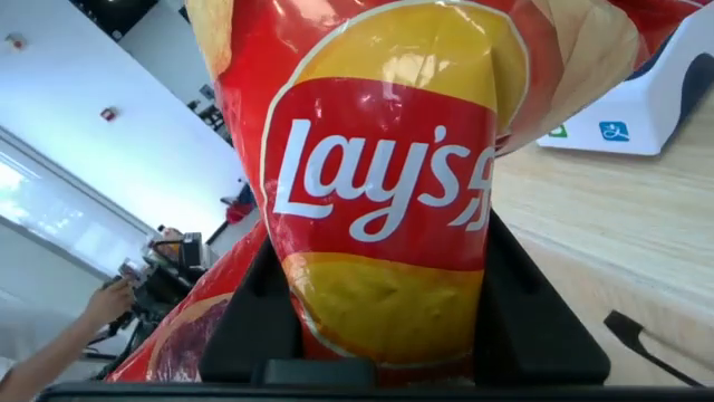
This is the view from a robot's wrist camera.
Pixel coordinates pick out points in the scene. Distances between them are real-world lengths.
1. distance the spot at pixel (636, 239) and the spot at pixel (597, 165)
73 mm.
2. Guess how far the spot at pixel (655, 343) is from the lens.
271 mm.
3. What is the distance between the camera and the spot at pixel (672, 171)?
245 mm.
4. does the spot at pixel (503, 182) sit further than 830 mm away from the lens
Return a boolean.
False
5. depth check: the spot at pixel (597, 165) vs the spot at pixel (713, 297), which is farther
The spot at pixel (597, 165).
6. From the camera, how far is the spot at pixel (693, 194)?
227 mm.
